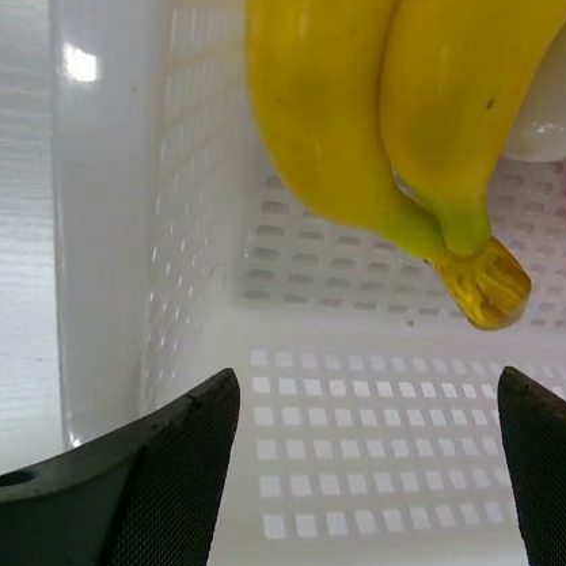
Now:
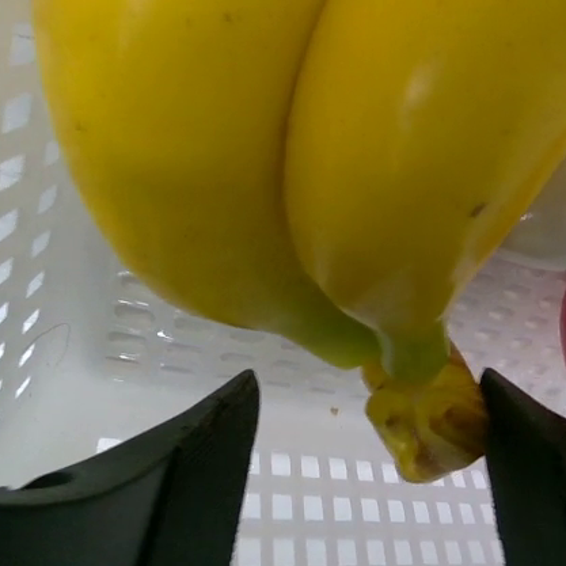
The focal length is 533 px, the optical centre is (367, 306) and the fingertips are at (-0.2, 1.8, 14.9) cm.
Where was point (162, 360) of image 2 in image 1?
[284, 291]
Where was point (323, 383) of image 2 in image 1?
[399, 301]
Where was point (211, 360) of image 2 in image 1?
[318, 287]
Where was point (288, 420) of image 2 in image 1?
[374, 335]
